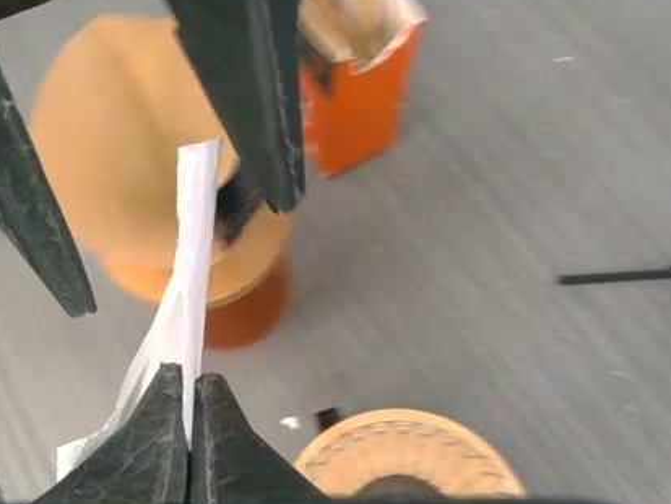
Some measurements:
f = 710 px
Give the depth of pixel (x=572, y=93) relative to the camera.
Answer:
About 534 millimeters from the camera.
Estimate, in the real 3D scene, the distance from pixel (x=627, y=285) to pixel (x=280, y=493).
Answer:
Just about 448 millimeters.
Tell me how far into the scene pixel (x=658, y=72) sits, measured from the camera.
Answer:
The camera is 540 millimeters from pixel (x=658, y=72).
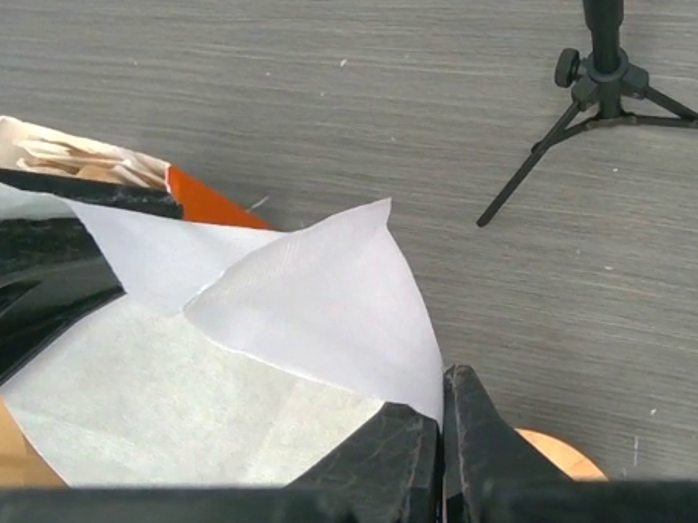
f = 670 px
Give the depth of pixel (x=683, y=266) relative to the camera.
Answer:
About 381 millimeters from the camera.
Estimate, in the real 3D scene, the distance from pixel (x=285, y=457) to pixel (x=649, y=95).
Answer:
Just about 312 millimeters.
Tell me how far into the scene pixel (x=285, y=457) sits, measured from the camera.
Answer:
The camera is 152 millimeters from pixel (x=285, y=457).
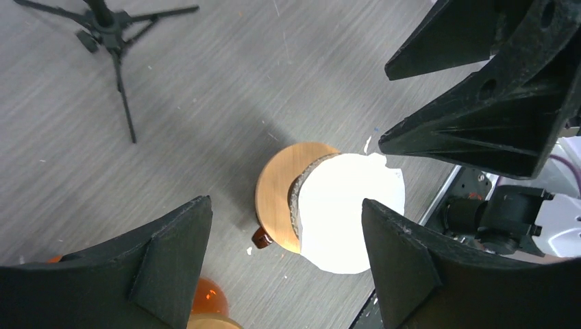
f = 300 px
Give the depth of pixel (x=151, y=127) relative to the camera.
Answer:
About 355 millimeters from the camera.
Estimate, in the real 3D scene, the distance from pixel (x=132, y=75) to pixel (x=425, y=151).
Answer:
Just about 335 millimeters.
Tell me how far into the scene pixel (x=432, y=107) sits, measured from the camera.
Answer:
The camera is 147 millimeters from pixel (x=432, y=107).
